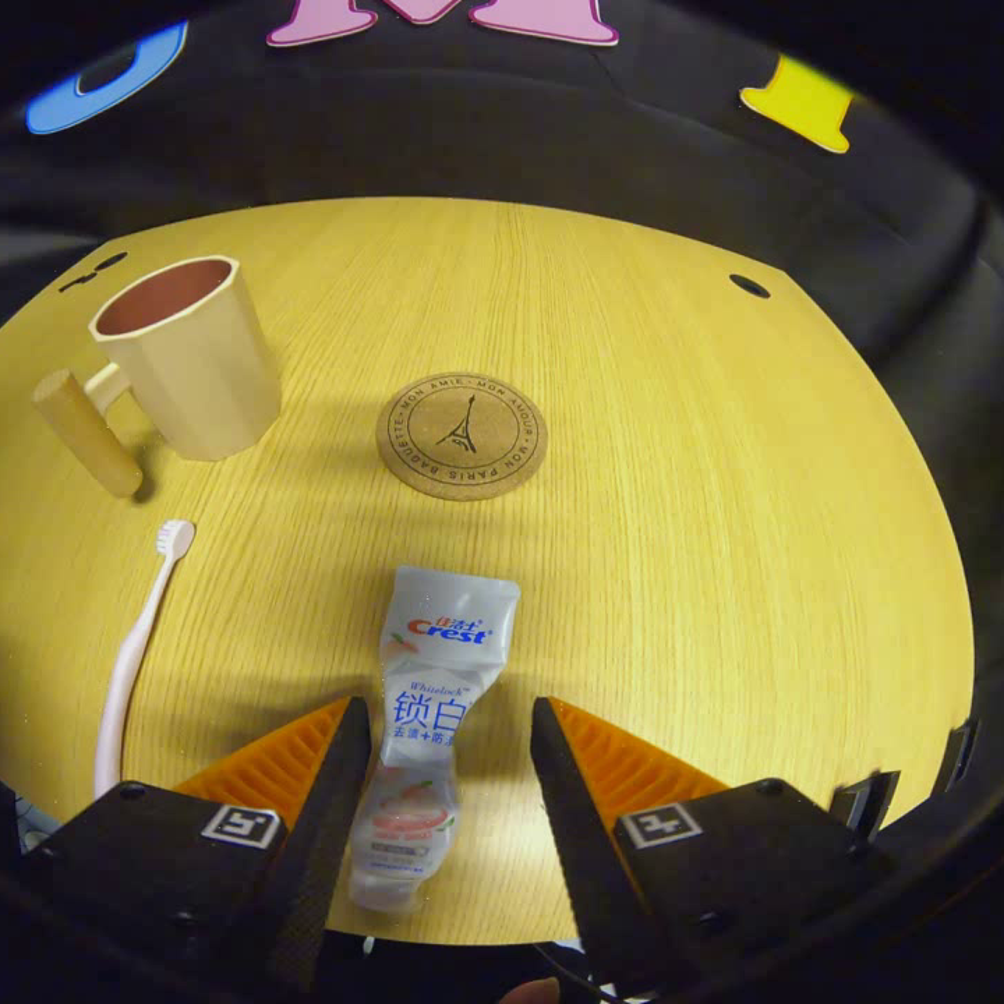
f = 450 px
Q: What does the coaster measure across?
A: ~9.4 centimeters
Q: Tell me the distance from the viewpoint to the coaster.
A: ~24.5 centimeters
Q: What's the straight distance from the toothbrush at (175, 534) over to the cup at (175, 329)?
A: ~11.2 centimeters
Q: Between the toothbrush and the cup, which is at greater depth?
A: the toothbrush
